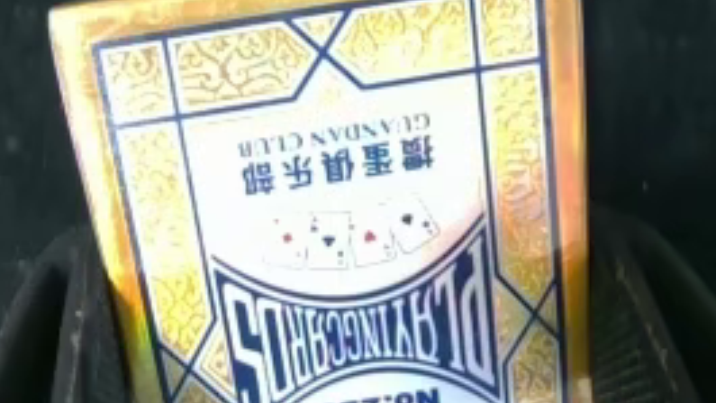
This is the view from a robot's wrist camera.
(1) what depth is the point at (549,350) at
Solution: About 104 millimeters.
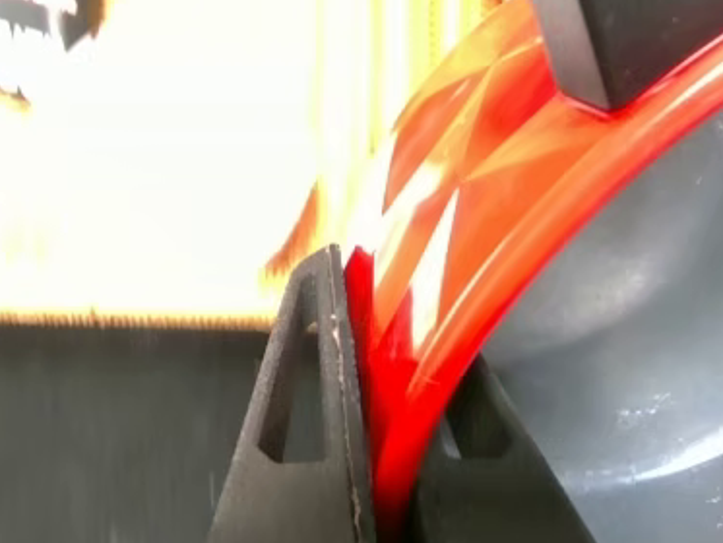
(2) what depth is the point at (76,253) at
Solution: About 253 millimeters.
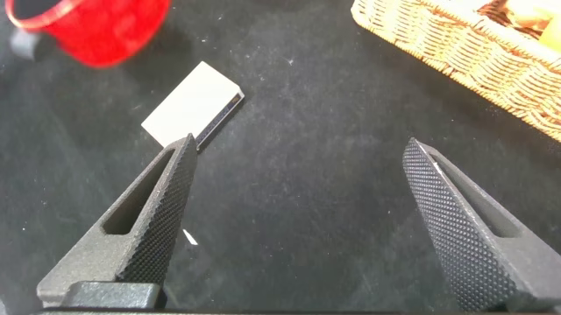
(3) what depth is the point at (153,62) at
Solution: About 350 millimeters.
